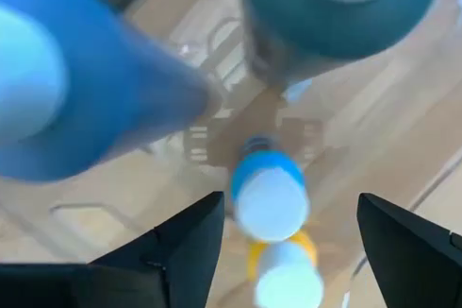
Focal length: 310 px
The TCP must translate sideways to align with the blue bottle at x=269, y=198, by 0.7 centimeters to the left.
Right now, the yellow bottle at x=287, y=277 is 3.2 centimeters from the gripper tips.
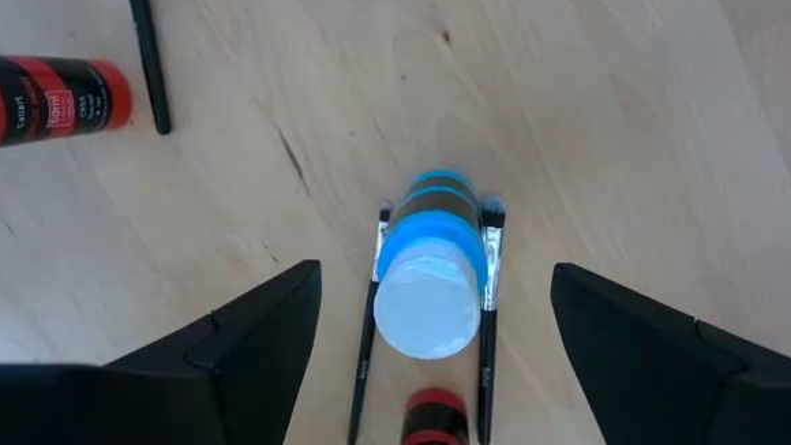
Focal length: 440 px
The TCP must translate sideways to align with the red bottle at x=36, y=101, by 14.3 centimeters to the left.
Right now, the thin dark brush at x=362, y=350 is 13.4 centimeters from the gripper tips.
